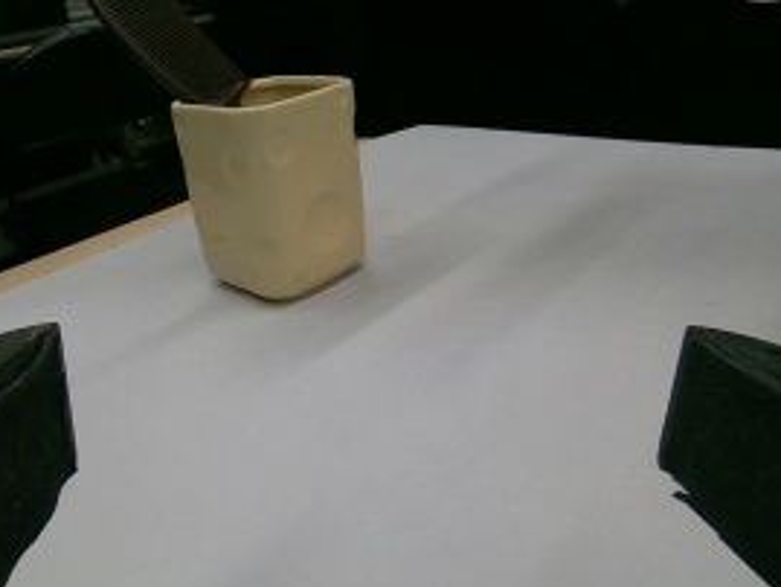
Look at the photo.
Quick one: is the cup at (268, 149) under 7.4 cm wide? Write 1 for yes and 0 for no.
0
Depth reading at the cup at (268, 149)? No need to be exact.
about 32 cm
